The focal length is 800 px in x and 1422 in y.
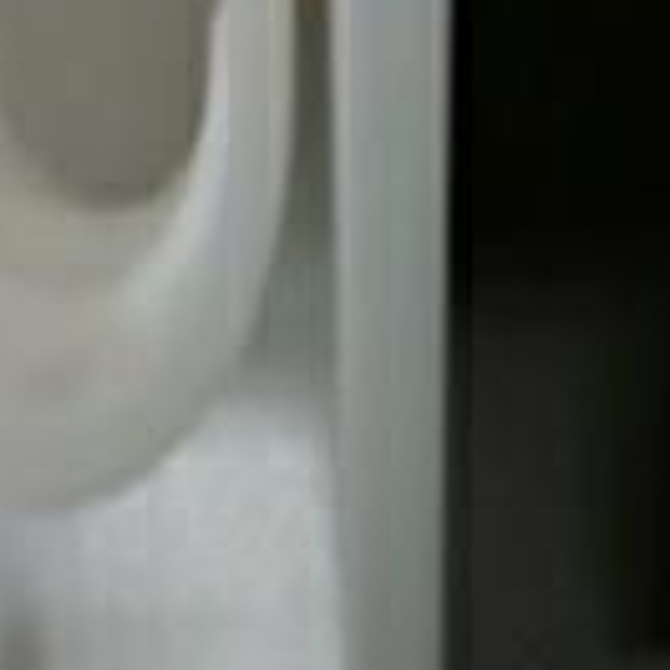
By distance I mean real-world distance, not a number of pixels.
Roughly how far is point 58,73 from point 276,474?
0.110 ft

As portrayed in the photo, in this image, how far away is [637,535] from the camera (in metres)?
0.094

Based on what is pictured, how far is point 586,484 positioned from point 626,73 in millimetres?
27

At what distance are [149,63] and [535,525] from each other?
0.170ft

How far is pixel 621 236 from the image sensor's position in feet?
0.282

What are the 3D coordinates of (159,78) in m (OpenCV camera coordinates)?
(-0.017, -0.014, 0.079)

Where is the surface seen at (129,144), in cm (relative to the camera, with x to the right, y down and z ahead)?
(-2.1, -1.1, 8.0)

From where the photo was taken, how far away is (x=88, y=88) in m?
0.079

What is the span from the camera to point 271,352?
8.8cm

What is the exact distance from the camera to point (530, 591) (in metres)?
0.095

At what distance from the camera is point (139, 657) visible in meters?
0.096

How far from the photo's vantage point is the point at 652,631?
0.097m

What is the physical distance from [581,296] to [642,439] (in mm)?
13

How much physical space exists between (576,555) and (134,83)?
0.190 feet

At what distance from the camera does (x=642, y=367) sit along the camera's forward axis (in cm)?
8.9

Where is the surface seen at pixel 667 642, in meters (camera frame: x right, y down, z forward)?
(0.040, 0.021, 0.098)

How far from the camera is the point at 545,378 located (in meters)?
0.089
